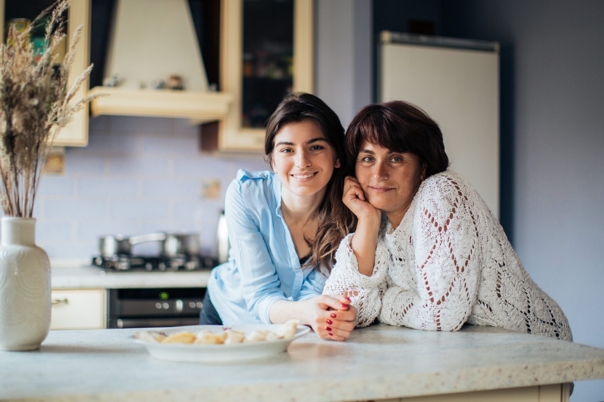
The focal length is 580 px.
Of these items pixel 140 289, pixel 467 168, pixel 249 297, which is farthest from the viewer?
pixel 467 168

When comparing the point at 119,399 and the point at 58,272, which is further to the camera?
the point at 58,272

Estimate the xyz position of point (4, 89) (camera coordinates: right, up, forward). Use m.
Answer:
(-0.52, 0.20, 1.02)

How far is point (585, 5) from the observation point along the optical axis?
265 cm

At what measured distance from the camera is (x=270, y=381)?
87cm

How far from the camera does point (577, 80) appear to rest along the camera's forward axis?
270 cm

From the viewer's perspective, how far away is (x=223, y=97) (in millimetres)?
2877

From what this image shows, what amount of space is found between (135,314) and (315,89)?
1496mm

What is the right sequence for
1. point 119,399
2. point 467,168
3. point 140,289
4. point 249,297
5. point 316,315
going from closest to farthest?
point 119,399 < point 316,315 < point 249,297 < point 140,289 < point 467,168

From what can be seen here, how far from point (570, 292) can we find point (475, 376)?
1.98 m

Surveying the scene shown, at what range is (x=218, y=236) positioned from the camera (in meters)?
3.10

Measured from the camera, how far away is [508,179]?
317cm

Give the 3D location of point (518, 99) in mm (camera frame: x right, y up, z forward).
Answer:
(1160, 547, 3117)

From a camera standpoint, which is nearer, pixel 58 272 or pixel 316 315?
pixel 316 315

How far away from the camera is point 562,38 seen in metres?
2.79

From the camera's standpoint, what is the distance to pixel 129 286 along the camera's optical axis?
2.52 metres

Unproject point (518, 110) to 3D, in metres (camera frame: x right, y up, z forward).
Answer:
(1.16, 0.48, 3.11)

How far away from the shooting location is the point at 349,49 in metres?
2.84

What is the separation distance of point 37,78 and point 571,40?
8.13ft

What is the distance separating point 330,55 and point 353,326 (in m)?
2.09

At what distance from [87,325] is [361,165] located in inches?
60.6

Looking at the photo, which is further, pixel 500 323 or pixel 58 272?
pixel 58 272

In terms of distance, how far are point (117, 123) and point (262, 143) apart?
80 cm
